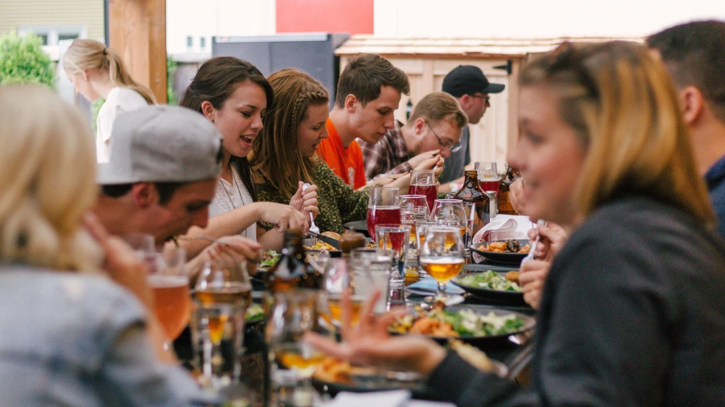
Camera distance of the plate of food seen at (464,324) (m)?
I'd say 2.06 m.
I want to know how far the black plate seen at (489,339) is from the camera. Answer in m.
Its depth is about 2.03 m.
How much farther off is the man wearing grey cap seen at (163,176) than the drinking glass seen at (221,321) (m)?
Just about 0.37 m.
